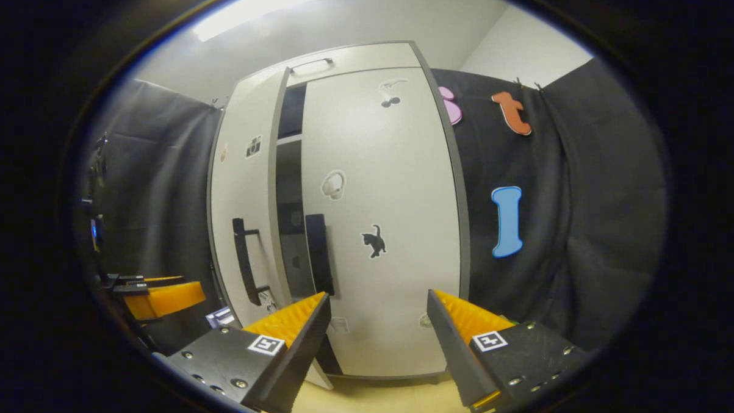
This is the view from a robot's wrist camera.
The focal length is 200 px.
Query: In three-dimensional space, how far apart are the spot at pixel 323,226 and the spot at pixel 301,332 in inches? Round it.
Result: 8 inches
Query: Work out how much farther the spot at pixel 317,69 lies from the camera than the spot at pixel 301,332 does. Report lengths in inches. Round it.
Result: 11 inches
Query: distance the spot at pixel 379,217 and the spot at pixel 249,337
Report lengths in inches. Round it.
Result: 10 inches
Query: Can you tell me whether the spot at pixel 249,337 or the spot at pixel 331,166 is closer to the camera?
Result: the spot at pixel 249,337
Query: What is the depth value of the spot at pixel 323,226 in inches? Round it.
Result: 11 inches
